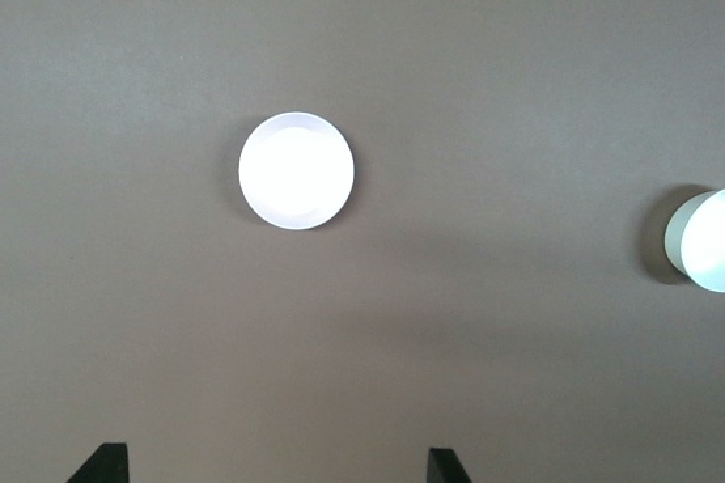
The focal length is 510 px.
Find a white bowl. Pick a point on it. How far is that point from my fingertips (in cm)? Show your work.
Where the fingertips would meet: at (278, 477), depth ≈ 16.4 cm
White bowl: at (702, 238), depth ≈ 54.7 cm
Ahead = object depth - fingertip depth = 54.7 - 16.4 = 38.3 cm
Right of the fingertips ≈ 43.6 cm
Down from the fingertips ≈ -11.3 cm
Straight-line distance = sqrt(ahead^2 + right^2 + down^2) = sqrt(38.3^2 + 43.6^2 + (-11.3)^2) = 59.1 cm
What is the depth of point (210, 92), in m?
0.55
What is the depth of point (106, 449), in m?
0.15
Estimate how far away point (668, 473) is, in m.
0.66
